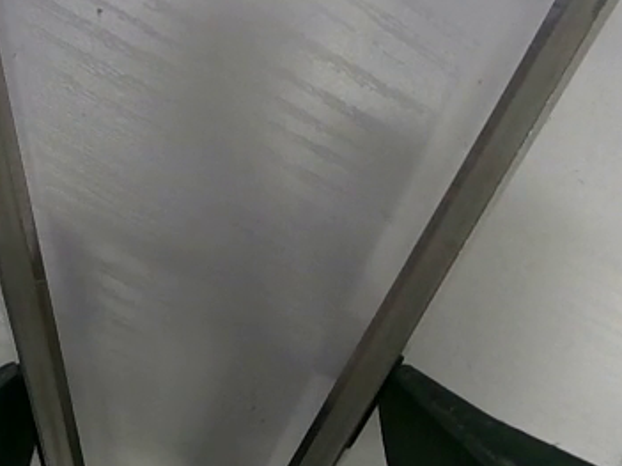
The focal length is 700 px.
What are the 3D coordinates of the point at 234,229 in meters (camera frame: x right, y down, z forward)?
(-0.015, -0.001, 0.139)

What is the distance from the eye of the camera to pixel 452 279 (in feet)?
0.482

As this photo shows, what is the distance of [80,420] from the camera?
0.478ft

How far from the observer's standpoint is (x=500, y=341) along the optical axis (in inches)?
5.97

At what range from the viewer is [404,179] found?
141 mm

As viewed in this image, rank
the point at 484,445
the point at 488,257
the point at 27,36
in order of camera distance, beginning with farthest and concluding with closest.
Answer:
1. the point at 488,257
2. the point at 27,36
3. the point at 484,445

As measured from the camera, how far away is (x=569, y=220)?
14.7cm

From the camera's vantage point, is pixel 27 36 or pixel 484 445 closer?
pixel 484 445

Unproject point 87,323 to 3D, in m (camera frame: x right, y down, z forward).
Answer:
(-0.047, 0.019, 0.141)

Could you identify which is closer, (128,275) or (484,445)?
(484,445)

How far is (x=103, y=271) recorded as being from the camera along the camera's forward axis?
139 millimetres

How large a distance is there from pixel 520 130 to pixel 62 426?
113 mm

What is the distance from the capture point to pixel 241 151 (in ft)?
0.446

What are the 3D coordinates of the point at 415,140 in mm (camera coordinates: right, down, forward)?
(20, -18, 139)

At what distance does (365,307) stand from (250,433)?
0.038 m

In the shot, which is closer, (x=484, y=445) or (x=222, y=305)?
(x=484, y=445)

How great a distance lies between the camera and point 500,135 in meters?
0.141

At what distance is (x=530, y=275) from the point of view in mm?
149

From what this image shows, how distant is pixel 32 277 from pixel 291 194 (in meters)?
0.055

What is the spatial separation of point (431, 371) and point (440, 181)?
0.135ft

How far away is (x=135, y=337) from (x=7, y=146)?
0.152 feet

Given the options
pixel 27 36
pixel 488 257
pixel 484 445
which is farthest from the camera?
pixel 488 257
